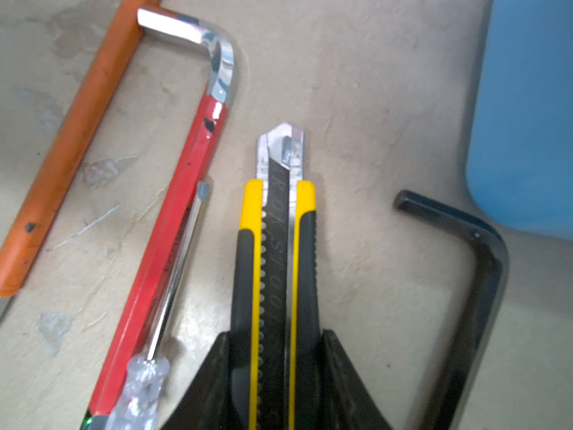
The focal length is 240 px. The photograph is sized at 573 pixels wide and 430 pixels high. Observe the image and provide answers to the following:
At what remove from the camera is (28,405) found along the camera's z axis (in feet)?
0.342

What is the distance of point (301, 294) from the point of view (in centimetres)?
8.7

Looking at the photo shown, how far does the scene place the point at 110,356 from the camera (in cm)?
9.4

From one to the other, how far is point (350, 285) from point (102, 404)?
0.353 feet

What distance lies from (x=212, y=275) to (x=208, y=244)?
0.013 meters

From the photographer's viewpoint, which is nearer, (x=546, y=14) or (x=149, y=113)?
(x=546, y=14)

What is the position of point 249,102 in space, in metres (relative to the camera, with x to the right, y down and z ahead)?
(-0.017, -0.047, 0.106)

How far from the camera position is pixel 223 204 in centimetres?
10.5

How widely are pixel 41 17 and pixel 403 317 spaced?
214mm

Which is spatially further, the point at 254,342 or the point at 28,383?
the point at 28,383

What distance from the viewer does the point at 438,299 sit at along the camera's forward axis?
0.325 feet

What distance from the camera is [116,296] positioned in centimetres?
10.5

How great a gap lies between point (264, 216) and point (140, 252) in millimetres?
60

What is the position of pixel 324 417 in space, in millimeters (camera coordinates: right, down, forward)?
(12, 62, 81)

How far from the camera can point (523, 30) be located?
0.079m

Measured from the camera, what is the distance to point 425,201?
9.6cm

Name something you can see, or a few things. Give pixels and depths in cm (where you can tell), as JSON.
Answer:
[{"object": "clear-handled screwdriver", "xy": [177, 268]}, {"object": "black hex key", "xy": [482, 297], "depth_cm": 9.3}, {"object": "yellow utility knife", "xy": [278, 230], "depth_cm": 9.3}]
